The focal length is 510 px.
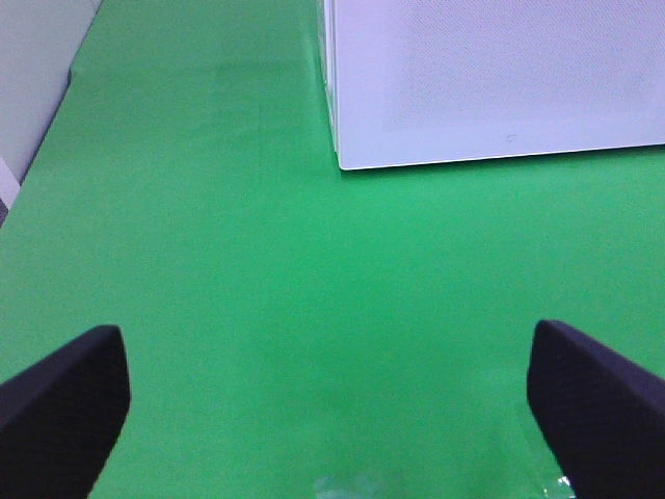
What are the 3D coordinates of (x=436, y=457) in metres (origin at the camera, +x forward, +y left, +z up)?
(0.359, -0.074, -0.160)

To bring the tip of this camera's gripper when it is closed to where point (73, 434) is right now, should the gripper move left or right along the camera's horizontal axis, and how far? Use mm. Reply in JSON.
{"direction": "left", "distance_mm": 48}

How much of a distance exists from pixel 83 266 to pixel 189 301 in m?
0.116

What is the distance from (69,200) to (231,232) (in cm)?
18.7

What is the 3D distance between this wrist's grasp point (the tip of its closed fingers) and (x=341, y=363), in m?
0.300

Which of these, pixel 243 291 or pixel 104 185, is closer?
pixel 243 291

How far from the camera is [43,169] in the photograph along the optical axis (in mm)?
587

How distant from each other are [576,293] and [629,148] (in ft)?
0.736

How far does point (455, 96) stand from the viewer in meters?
0.492

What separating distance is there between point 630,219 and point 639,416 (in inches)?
19.06

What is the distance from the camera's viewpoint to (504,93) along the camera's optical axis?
49.6 cm

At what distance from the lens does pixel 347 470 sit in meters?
0.355

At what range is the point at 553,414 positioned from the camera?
0.368ft

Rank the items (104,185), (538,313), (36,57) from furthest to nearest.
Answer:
(36,57) > (104,185) > (538,313)

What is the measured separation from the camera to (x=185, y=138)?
0.617 meters

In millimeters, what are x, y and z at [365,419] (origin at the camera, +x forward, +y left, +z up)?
(379, -25, -142)

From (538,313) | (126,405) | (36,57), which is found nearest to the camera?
(126,405)

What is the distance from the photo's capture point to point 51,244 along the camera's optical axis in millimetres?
508

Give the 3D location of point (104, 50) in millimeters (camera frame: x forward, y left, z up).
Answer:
(768, 336, 262)

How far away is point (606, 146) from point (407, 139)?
0.220 m

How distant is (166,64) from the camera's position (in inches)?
28.89

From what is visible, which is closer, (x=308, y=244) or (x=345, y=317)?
(x=345, y=317)

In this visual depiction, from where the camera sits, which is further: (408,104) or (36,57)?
(36,57)

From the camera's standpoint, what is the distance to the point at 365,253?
1.595ft

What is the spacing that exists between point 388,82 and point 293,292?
21.1cm

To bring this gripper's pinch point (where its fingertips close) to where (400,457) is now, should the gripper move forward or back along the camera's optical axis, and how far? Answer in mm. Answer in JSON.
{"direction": "forward", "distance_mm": 239}

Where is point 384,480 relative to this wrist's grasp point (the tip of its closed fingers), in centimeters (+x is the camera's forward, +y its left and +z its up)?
(22.9, -3.7, -14.0)
